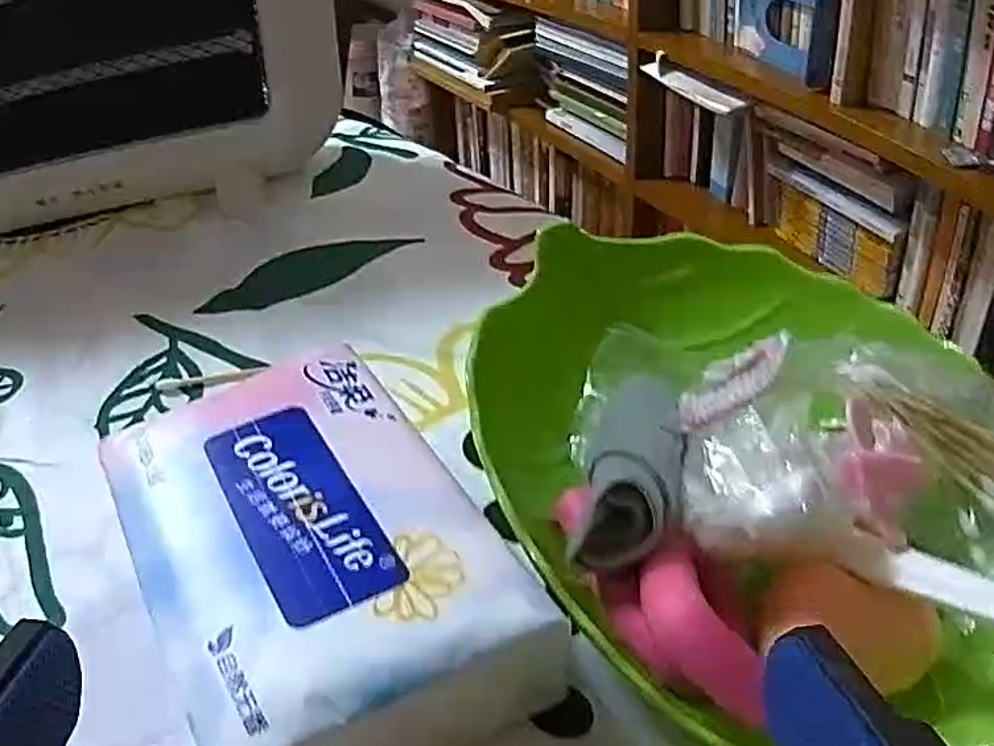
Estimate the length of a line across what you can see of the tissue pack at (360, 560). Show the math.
True size: about 8.5 cm
Edge pixels: (163, 651), (475, 507)
Size in pixels = sqrt((475 - 163)^2 + (651 - 507)^2) = 344 px
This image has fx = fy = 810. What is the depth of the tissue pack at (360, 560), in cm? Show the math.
Depth = focal length * true size / size in pixels = 810 * 8.5 / 344 = 20.0 cm
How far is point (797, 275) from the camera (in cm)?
28.4
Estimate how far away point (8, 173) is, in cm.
41.1
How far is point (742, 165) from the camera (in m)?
1.099
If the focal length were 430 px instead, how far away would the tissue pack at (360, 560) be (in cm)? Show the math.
Depth = focal length * true size / size in pixels = 430 * 8.5 / 344 = 10.6 cm
